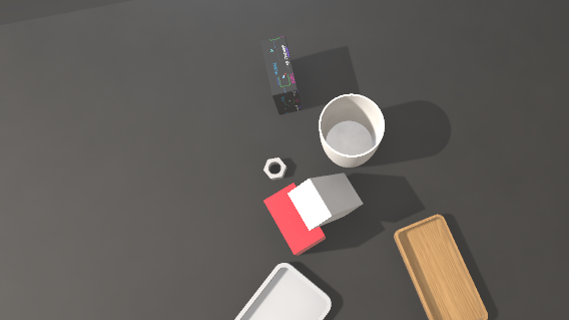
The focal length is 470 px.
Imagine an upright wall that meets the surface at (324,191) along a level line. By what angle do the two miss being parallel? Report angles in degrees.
26

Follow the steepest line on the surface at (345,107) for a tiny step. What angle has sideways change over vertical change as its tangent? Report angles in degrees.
2

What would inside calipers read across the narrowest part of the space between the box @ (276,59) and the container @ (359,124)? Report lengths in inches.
1.6

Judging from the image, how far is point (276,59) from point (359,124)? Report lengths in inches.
5.6

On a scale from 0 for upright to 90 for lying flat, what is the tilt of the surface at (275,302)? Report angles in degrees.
90

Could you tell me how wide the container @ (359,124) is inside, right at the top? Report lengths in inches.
2.8

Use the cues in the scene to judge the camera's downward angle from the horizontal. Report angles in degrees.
77

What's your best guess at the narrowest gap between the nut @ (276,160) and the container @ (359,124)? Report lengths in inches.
2.1

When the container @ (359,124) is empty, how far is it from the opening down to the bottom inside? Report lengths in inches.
3.4

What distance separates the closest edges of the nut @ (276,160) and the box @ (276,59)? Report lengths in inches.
2.4

